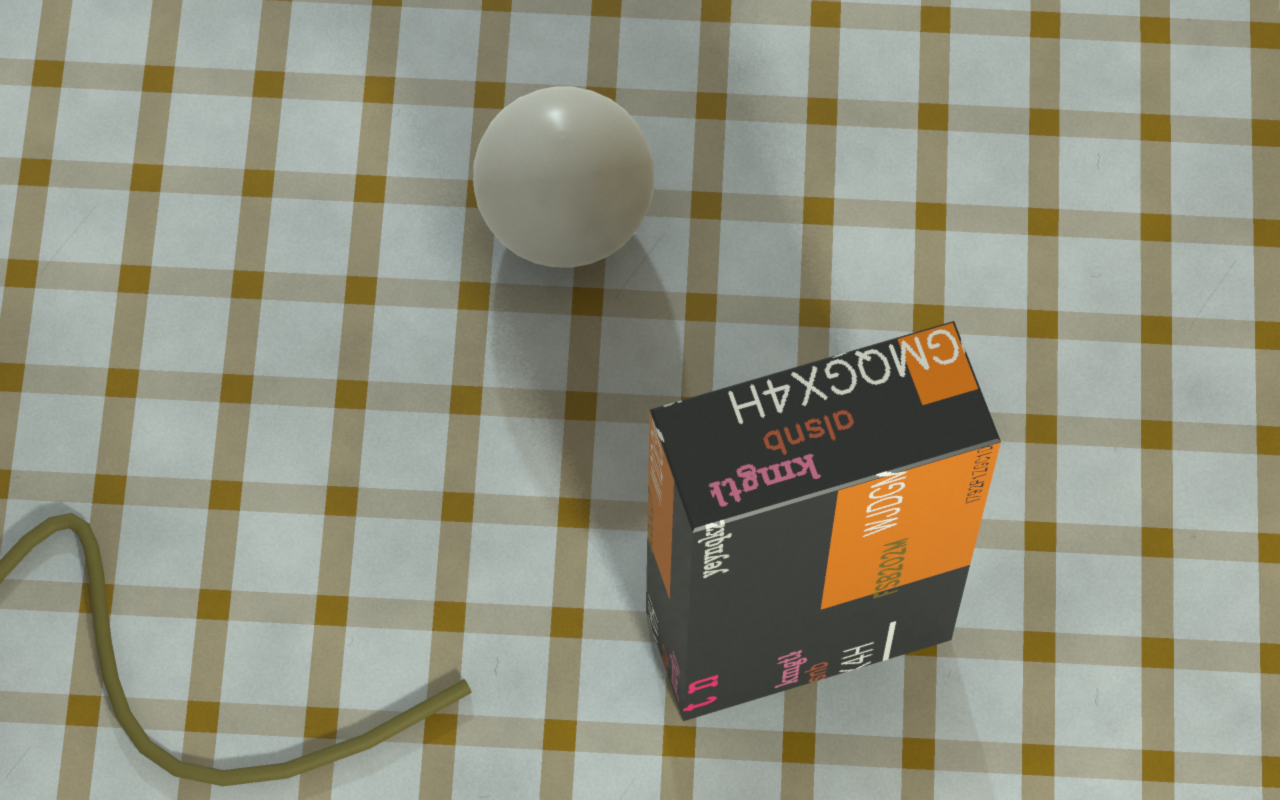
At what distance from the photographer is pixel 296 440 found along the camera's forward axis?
3.725ft

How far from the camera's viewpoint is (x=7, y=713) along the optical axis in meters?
1.100

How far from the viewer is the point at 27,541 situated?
111.6 cm

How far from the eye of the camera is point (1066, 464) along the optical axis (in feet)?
3.719

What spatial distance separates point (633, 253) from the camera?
1.161 meters

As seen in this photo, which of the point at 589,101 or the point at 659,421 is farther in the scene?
the point at 589,101

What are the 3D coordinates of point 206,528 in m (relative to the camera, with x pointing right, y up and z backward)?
(-0.134, -0.040, -1.124)

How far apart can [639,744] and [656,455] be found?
0.477 ft

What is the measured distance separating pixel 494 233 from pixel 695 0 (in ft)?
0.392

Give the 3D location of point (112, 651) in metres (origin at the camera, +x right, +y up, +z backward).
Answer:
(-0.160, -0.076, -1.104)

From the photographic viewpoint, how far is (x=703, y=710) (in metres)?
1.095

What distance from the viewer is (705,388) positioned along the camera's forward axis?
3.750ft

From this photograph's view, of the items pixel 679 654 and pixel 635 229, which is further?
pixel 635 229

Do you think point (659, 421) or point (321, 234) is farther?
point (321, 234)

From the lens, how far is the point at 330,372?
3.755 feet

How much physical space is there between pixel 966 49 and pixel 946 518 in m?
0.237

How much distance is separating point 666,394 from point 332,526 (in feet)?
0.369

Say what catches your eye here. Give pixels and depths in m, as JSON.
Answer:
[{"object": "box", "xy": [815, 518], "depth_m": 0.974}]
